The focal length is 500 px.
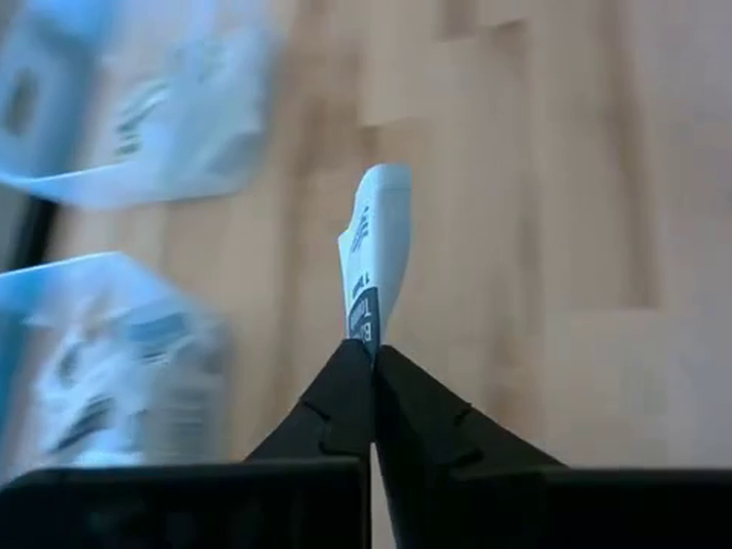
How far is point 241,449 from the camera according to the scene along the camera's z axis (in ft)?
0.819

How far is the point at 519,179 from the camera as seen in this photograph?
0.232 meters

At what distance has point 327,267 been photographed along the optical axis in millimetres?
262

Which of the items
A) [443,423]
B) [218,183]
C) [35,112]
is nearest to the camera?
[443,423]

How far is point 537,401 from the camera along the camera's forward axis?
0.201 m

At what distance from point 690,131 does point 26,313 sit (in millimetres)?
398

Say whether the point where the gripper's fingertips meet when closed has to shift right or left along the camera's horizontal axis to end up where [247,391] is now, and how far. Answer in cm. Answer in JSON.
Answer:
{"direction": "left", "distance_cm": 6.5}

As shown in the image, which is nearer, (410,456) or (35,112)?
(410,456)

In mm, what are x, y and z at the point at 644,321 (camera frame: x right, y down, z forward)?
(105, 18, 195)

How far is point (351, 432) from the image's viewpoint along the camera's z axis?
0.219 feet

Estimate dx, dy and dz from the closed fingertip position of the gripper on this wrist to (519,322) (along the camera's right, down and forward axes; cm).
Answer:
(6.2, 0.0, 10.3)

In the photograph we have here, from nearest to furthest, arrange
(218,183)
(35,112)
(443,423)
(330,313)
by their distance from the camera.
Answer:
(443,423), (330,313), (218,183), (35,112)

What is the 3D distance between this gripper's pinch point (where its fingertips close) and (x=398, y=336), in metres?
0.125

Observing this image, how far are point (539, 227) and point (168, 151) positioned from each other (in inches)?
8.95

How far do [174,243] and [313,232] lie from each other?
0.107 metres

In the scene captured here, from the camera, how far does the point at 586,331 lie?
20.2cm

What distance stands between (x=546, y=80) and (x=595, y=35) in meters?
0.029

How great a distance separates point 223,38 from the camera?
0.328 m

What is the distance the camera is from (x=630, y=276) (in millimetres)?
201

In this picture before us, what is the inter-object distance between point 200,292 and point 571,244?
0.204 meters

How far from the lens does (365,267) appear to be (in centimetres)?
11.1

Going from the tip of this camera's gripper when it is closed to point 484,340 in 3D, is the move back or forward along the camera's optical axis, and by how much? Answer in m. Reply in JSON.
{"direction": "forward", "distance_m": 0.107}

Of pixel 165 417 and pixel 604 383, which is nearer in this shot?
pixel 604 383

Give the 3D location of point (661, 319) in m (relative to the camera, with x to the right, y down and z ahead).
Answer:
(0.110, 0.017, 0.192)

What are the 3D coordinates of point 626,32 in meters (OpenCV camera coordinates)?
(0.118, -0.110, 0.233)

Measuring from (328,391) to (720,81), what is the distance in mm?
220

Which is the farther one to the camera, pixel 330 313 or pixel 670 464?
pixel 330 313
